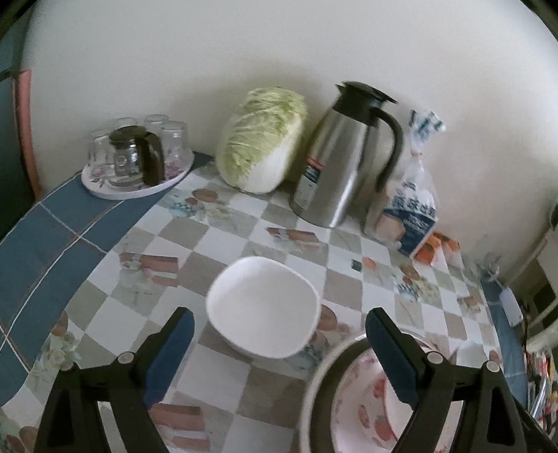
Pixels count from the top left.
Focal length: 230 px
Which is closest to the camera between the floral plate @ column 363, row 414 and the steel thermos jug @ column 344, row 153?
the floral plate

At what distance from the camera does point column 96, row 179 appear? Roughly is fine.
about 0.38 m

From the camera, how far is the toast bag @ column 412, row 206? Roughly is fine.
about 0.39 m

Is point column 203, row 379 nearer the camera than the small white dish @ column 262, row 308 is?
yes

What's the depth of the basin @ column 317, row 403 in this frame? Roughly is fine.
about 0.15 m

Give me the range from the camera to the napa cabbage @ column 261, row 138. Roughly is fine.
about 0.37 m

Point column 196, row 356 and point column 408, row 226: which one is nearer to the camera?
point column 196, row 356

